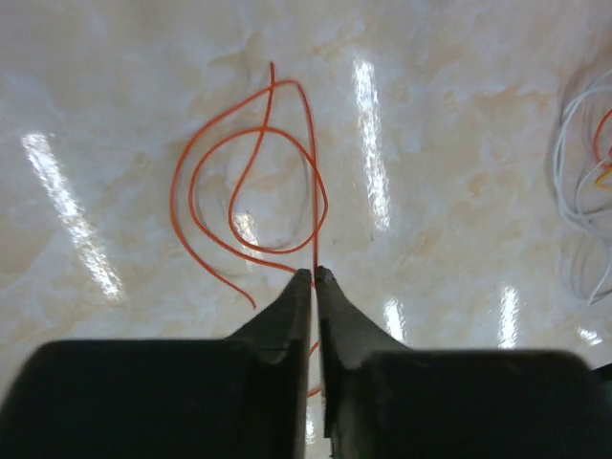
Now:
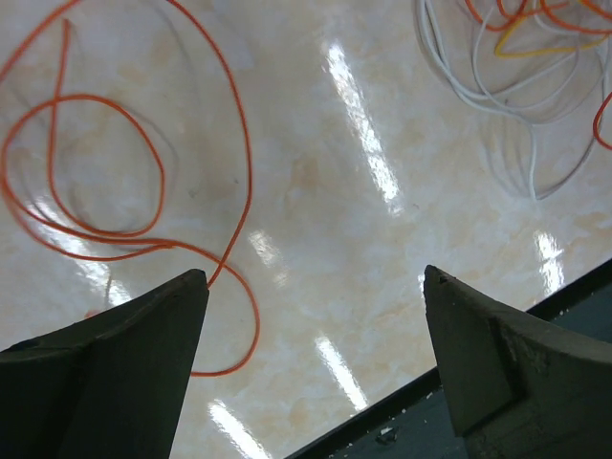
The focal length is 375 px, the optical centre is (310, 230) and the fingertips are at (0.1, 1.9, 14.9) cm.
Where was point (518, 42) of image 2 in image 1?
out of view
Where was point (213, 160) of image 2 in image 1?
[361, 218]
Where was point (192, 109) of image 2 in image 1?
[360, 175]
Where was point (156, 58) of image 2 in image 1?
[351, 129]
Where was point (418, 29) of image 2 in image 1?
[549, 152]
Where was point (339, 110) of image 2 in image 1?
[468, 201]
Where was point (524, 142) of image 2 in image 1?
[592, 255]
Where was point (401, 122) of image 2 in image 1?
[508, 221]
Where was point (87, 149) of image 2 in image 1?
[268, 188]
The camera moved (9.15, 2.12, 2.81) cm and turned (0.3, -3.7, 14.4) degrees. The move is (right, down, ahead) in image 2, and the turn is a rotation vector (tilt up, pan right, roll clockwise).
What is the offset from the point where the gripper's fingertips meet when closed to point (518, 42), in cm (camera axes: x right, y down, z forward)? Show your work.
Match in image 1: out of view, so can't triangulate
Depth ~ 21.4 cm
Right of the camera ~ 12.0 cm
Down from the camera ~ -10.9 cm
Offset = (right, down, depth) - fingertips = (12.0, -10.9, 21.4) - (0.1, 1.9, 14.9) = (11.9, -12.8, 6.5) cm
Would the fingertips close on that exact spot? no
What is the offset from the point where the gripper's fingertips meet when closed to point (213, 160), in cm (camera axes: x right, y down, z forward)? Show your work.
Match in image 1: (361, 218)
Lens distortion: small
Without the rotation = (361, 218) rotated by (-0.3, 3.7, -14.4) degrees = (381, 204)
Shift in x = 381 - 213 = 168 px
Pixels from centre = 381 - 310 = 71 px
Depth = (focal length * move right - pixels from centre * move ahead) / shift = (375 * 9.15 - 71 * 2.81) / 168 = (3431.25 - 199.51) / 168 = 3231.74 / 168 = 19.2 cm
Right of the camera = (x - centre x) * depth / focal length = (213 - 310) * 19.2 / 375 = -5.0 cm
Down from the camera = (y - centre y) * depth / focal length = (160 - 230) * 19.2 / 375 = -3.6 cm
Offset = (right, down, depth) - fingertips = (-5.0, -3.6, 19.2) - (0.1, 1.9, 14.9) = (-5.1, -5.5, 4.3) cm
Would the fingertips close on that exact spot? no
